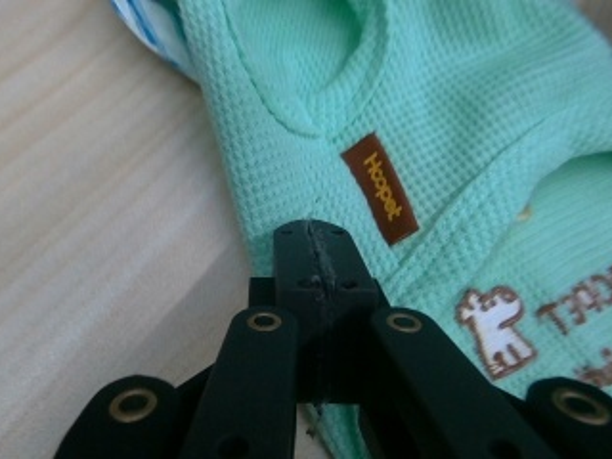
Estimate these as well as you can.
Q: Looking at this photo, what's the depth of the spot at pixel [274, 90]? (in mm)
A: 106 mm or so.
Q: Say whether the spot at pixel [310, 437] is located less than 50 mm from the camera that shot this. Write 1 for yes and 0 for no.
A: 0
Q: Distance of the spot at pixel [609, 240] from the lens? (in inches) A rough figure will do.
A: Somewhere near 6 in.
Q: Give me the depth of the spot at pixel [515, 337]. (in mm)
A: Approximately 124 mm.
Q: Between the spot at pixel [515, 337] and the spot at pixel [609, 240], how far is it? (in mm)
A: They're about 48 mm apart.
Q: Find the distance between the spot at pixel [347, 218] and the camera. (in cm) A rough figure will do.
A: It's 10 cm away.
